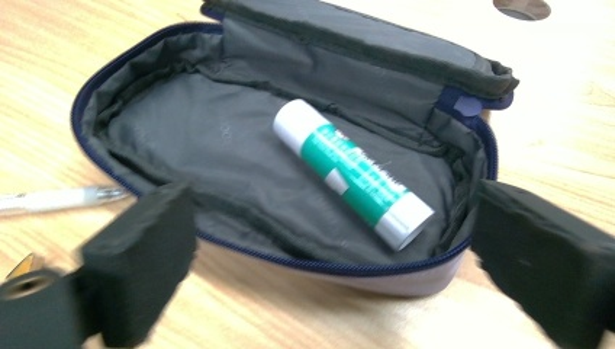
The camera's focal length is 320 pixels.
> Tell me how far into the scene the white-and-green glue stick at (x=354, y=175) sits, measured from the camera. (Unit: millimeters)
The camera is 154 millimeters from the white-and-green glue stick at (x=354, y=175).
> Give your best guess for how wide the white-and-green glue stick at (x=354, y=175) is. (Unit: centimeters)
About 2.3 centimeters, judging by the image.
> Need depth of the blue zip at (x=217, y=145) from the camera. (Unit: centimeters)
Maybe 18.9 centimeters.
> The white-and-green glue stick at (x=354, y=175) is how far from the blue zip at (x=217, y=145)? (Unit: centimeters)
Around 8.6 centimeters.
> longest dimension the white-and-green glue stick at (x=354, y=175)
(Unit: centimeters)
Around 9.9 centimeters long.
